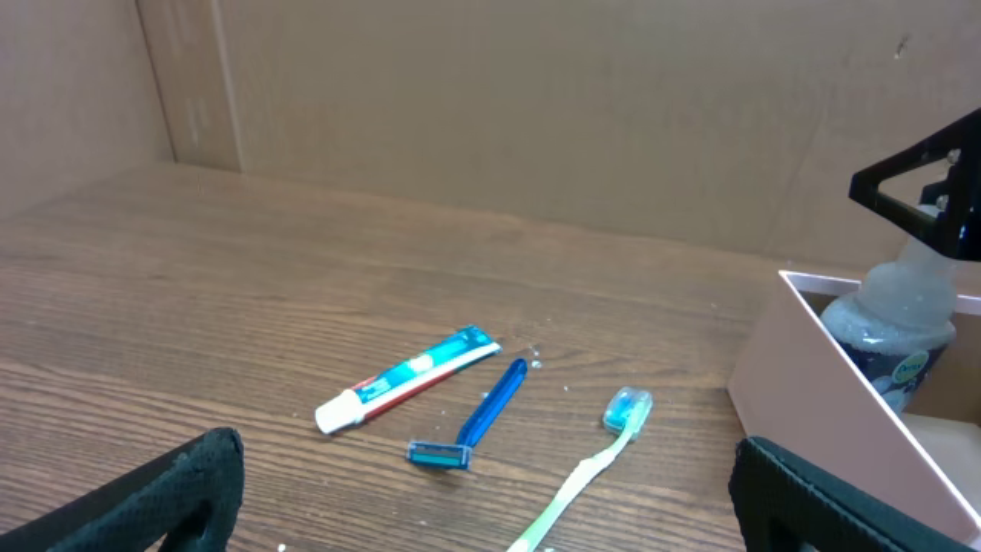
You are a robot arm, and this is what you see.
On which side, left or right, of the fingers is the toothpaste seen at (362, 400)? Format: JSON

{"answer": "left"}

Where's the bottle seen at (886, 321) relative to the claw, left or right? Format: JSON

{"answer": "right"}

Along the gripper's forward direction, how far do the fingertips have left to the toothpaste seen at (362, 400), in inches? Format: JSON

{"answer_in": 6.6}

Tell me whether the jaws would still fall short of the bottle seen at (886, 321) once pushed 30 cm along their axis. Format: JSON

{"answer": false}

